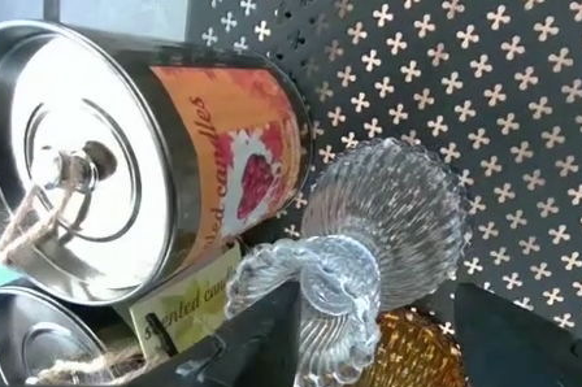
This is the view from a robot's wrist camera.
claw alignment to the orange label seen at (211, 129): Left: 46 millimeters, up: 44 millimeters
the orange label seen at (211, 129) approach depth from the gripper tips: 20 millimeters
